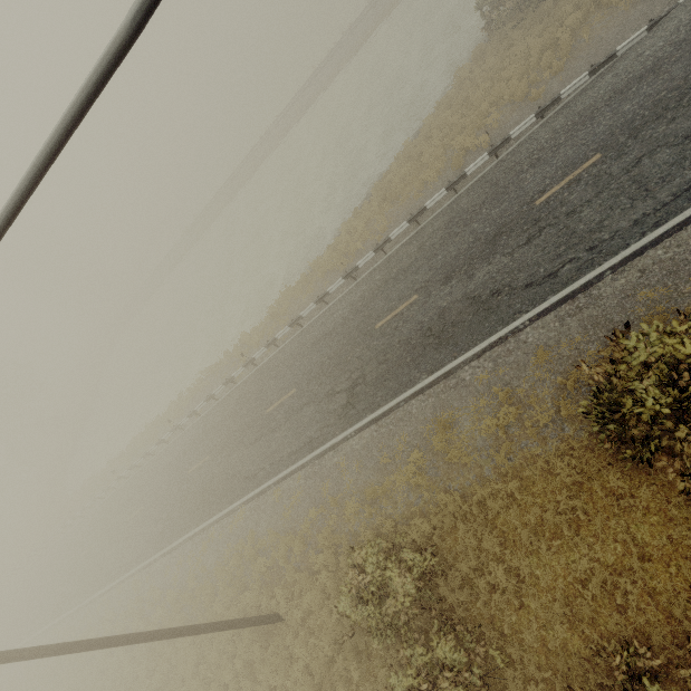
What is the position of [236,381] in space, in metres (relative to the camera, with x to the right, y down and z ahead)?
(-6.90, 2.26, 22.43)

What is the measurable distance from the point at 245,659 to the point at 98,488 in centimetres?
2606

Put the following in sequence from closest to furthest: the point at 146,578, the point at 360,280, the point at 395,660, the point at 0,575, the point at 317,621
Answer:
the point at 395,660
the point at 317,621
the point at 360,280
the point at 146,578
the point at 0,575

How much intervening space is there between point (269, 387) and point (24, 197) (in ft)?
57.0

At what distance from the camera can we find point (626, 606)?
295 inches

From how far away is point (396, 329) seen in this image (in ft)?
47.9

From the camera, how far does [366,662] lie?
1044 cm

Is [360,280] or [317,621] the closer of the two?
[317,621]

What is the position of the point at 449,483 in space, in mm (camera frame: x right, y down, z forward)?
(3149, 4208, 10867)

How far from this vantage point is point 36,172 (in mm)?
2092

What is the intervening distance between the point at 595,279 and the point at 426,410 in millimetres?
6364

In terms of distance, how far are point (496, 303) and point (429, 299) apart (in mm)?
2706

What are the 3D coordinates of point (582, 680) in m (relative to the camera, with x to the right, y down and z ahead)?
(4.93, 6.98, 7.46)

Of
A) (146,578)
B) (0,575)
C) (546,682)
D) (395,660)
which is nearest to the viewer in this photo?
(546,682)

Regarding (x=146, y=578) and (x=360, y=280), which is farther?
(x=146, y=578)

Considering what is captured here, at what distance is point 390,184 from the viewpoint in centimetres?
2011

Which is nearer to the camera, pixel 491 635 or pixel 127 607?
pixel 491 635

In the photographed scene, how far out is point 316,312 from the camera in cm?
1968

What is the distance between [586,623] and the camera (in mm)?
7776

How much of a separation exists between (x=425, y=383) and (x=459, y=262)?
4.92 m
